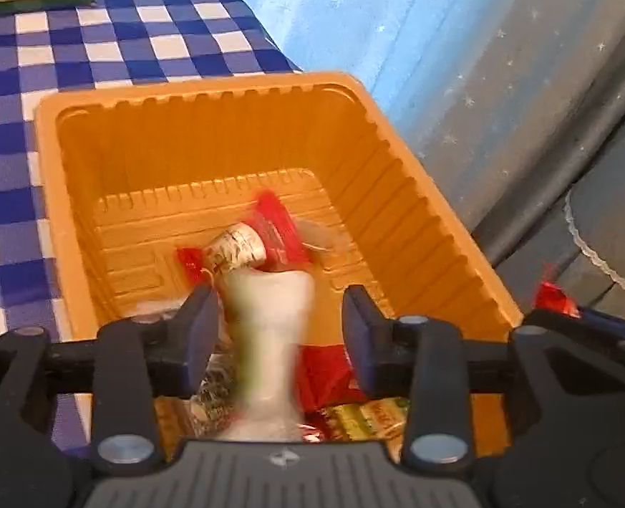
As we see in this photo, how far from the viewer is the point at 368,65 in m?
0.893

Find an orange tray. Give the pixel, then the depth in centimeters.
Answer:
(219, 114), 31.3 centimeters

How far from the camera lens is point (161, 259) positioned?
0.990ft

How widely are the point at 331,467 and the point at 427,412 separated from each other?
0.72 inches

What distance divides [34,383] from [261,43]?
41.7 centimetres

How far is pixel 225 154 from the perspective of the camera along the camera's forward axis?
335 mm

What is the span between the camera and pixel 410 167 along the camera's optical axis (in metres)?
0.318

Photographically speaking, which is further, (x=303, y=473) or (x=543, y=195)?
(x=543, y=195)

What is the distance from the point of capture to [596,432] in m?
0.064

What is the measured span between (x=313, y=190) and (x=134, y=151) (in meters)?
0.128

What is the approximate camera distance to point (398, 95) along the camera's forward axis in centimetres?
106.0

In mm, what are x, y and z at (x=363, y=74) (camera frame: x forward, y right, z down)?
(908, 93, -316)

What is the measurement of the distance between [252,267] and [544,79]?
957 millimetres

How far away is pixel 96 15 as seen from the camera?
0.400m

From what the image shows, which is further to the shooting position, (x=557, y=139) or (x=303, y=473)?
(x=557, y=139)

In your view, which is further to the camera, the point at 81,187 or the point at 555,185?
the point at 555,185

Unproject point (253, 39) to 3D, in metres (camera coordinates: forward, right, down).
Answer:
(0.440, -0.051, -0.187)

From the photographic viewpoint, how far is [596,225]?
41.77 inches
